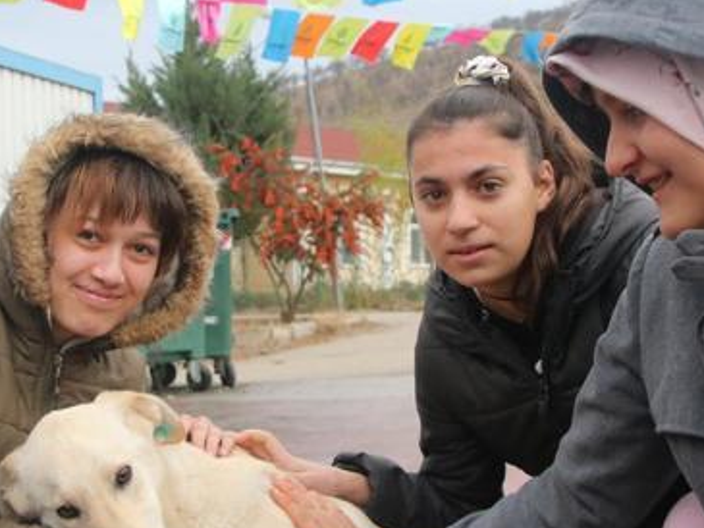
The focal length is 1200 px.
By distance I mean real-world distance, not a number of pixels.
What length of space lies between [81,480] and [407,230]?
106 ft

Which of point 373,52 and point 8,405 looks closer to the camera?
point 8,405

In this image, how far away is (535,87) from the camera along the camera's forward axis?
2.68 meters

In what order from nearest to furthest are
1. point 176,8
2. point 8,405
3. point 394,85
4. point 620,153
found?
point 620,153 → point 8,405 → point 176,8 → point 394,85

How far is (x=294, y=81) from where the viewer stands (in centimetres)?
3303

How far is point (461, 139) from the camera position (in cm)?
254

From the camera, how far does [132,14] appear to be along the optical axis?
1063 centimetres

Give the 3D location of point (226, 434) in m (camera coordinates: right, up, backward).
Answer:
(-0.29, -0.40, -2.82)

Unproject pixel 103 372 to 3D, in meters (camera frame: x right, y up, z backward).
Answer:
(-0.57, -0.25, -2.81)

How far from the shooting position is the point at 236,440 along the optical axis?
2819 mm

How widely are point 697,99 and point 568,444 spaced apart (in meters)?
0.71

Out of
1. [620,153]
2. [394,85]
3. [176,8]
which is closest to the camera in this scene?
[620,153]

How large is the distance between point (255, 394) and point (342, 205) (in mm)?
8791

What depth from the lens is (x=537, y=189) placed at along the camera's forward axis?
2.62m

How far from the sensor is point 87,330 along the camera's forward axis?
2.61 meters

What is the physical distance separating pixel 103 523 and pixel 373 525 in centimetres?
63

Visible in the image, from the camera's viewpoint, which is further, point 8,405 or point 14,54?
point 14,54

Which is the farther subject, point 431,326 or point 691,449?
point 431,326

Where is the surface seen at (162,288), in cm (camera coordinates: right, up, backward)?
(-43, -6, -280)

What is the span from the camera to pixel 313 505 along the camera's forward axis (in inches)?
99.3

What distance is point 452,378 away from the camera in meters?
2.69

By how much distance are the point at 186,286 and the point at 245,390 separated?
9.12m

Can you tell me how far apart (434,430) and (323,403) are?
7.59 meters
